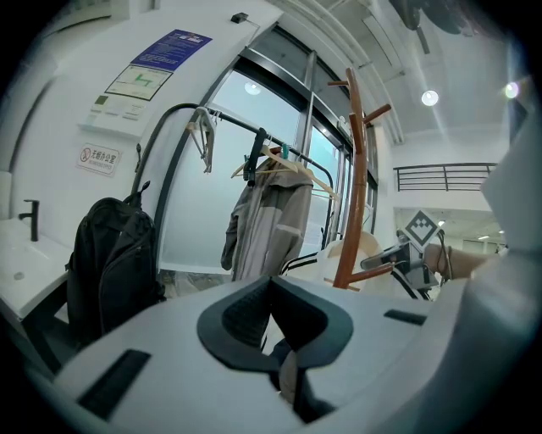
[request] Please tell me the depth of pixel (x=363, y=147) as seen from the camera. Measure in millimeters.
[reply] 235
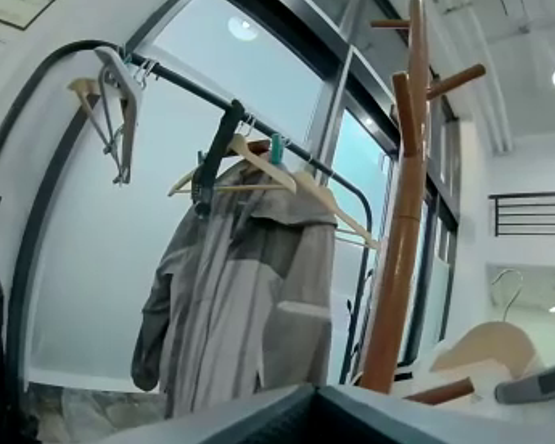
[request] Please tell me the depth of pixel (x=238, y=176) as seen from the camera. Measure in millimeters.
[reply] 561
